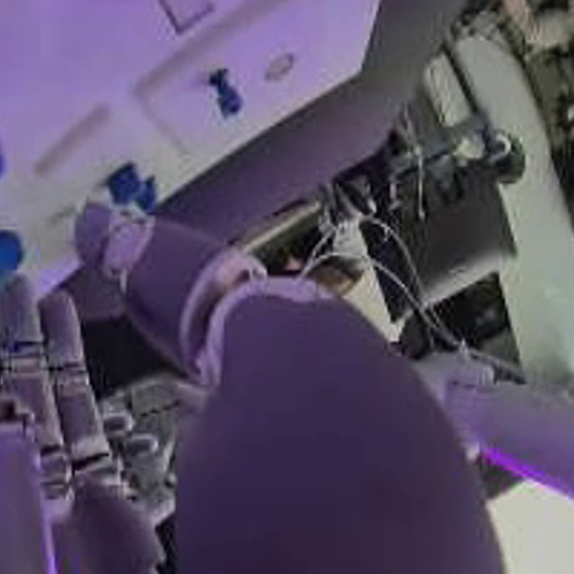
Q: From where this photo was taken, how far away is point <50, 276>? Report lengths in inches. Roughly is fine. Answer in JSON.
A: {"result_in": 13}
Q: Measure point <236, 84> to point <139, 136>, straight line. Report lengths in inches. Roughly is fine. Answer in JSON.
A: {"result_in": 3}
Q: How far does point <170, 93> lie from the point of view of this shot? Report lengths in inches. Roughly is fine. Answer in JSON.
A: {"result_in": 8}
